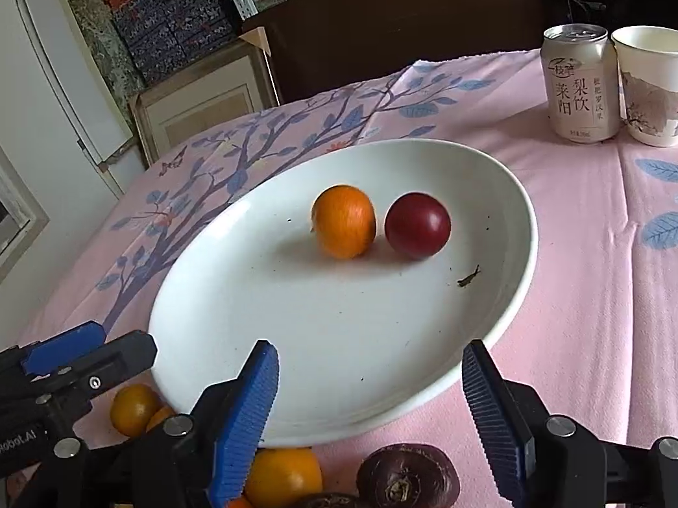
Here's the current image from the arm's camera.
**Question:** Is the paper cup closer to the image's left edge than to its right edge?
**Answer:** no

**Question:** If this photo were cut into a left photo and a right photo, which one, left or right, would the paper cup mostly fit into?
**Answer:** right

